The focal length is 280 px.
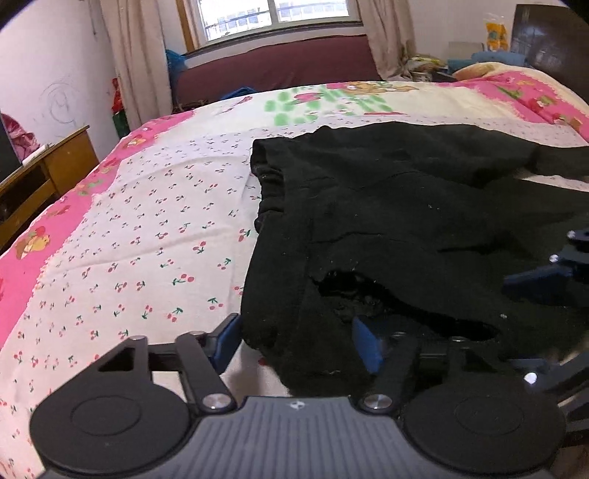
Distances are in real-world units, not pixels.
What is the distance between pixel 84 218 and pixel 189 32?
90.55 inches

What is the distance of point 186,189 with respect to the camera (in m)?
0.33

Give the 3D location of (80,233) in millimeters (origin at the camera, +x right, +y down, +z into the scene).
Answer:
(-335, -35, 324)

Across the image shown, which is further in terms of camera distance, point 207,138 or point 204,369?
point 207,138

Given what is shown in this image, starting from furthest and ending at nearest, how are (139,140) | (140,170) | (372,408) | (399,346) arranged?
(139,140) > (140,170) > (399,346) > (372,408)

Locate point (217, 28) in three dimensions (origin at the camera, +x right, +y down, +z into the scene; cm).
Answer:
(-71.6, -205.7, 174.1)

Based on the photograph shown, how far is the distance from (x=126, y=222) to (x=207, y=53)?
7.410ft

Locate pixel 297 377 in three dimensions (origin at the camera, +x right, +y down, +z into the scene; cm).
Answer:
(0.1, 6.2, 13.2)

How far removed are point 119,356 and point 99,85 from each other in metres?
2.67

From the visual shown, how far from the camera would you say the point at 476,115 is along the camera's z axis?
508 mm

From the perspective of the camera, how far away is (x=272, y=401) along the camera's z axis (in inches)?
2.37

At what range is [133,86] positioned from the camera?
1.65 meters

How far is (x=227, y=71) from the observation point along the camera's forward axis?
5.688 ft

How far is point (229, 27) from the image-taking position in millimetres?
1742

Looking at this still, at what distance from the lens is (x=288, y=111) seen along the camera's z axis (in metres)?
0.64

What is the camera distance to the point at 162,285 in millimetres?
211

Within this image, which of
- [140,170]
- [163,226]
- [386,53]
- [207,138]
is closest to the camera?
[163,226]

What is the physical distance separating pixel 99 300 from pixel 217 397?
0.23 meters

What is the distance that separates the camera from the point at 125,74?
1564mm

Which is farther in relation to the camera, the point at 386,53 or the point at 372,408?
the point at 386,53

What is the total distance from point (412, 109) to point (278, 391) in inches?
26.11

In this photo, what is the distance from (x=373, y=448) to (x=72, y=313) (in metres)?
0.29

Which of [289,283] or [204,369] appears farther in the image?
[289,283]
